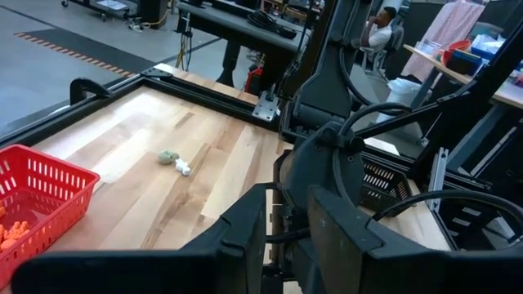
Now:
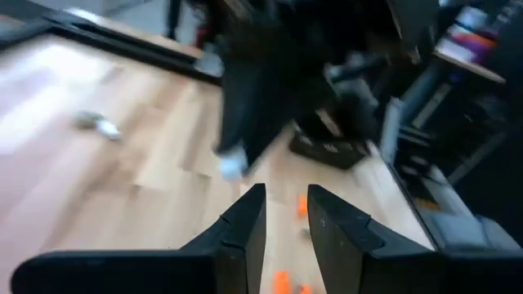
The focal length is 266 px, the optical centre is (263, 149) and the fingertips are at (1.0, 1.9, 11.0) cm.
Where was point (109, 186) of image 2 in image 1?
[182, 214]
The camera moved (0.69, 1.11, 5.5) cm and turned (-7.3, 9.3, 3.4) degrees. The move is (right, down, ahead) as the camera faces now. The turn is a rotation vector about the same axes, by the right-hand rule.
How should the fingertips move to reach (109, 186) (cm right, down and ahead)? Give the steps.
Same point in image 1: (182, 214)
Lens distortion: small
Corrected for the turn = (182, 214) rotated by (7.3, -9.3, -3.4) degrees = (138, 188)
Parallax in x = 138 - 109 = 29 px
Pixels from centre = 138 - 263 = -125 px
Depth = (focal length * move right - pixels from centre * move ahead) / parallax = (266 * 0.69 - (-125) * 5.5) / 29 = (183.54 - (-687.5)) / 29 = 871.04 / 29 = 30.0 cm
Right of the camera ≈ -17.5 cm
Down from the camera ≈ 4.3 cm
From the fingertips = (right, down, depth) - fingertips = (-17.5, 4.3, 30.0) - (1.0, 1.9, 11.0) = (-18.5, 2.4, 19.0) cm
Would the fingertips close on that exact spot? no
